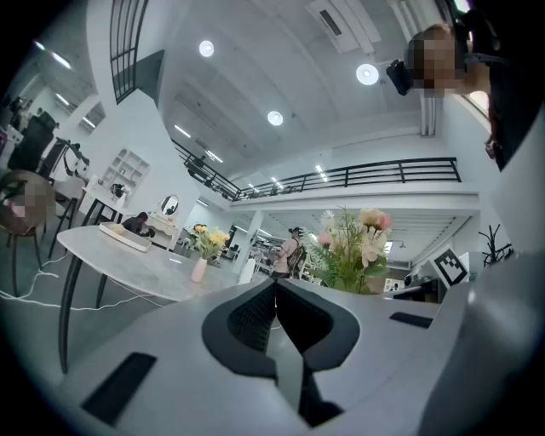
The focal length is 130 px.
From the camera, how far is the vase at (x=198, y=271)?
0.50 m.
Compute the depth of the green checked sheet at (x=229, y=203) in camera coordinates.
No green checked sheet in view, so I can't say.
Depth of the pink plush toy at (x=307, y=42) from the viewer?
I can't see the pink plush toy here.
